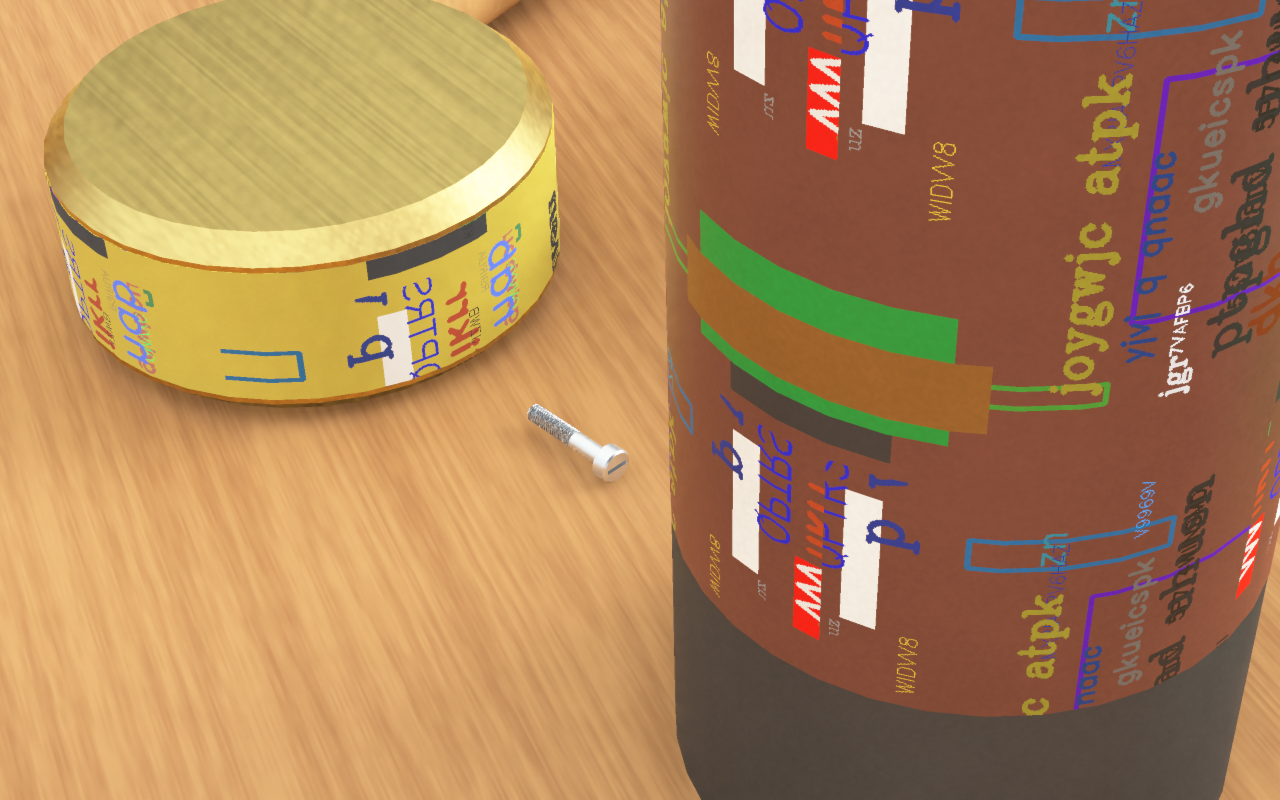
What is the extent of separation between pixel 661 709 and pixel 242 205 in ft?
0.34

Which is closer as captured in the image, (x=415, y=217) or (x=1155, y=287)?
(x=1155, y=287)

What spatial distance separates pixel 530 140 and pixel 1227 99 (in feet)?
0.57

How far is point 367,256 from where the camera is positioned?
0.34m

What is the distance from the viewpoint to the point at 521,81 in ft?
1.23

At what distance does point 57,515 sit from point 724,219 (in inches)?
6.11

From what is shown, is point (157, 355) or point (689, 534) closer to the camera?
point (689, 534)

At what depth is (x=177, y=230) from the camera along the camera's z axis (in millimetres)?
345

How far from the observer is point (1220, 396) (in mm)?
232

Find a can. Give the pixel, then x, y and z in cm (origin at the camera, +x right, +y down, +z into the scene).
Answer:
(306, 197), at (-5.2, -3.2, 34.9)

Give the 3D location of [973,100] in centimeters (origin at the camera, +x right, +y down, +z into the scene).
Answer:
(3.1, -2.7, 20.4)

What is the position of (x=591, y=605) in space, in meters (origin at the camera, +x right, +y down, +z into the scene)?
(-0.007, 0.030, 0.327)

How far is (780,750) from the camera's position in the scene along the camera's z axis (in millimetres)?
272

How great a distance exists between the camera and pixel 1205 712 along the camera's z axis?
27.0cm

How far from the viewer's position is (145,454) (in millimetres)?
356

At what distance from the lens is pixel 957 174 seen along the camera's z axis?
0.688 feet

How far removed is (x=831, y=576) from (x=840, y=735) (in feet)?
0.08

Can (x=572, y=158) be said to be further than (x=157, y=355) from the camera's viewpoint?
Yes
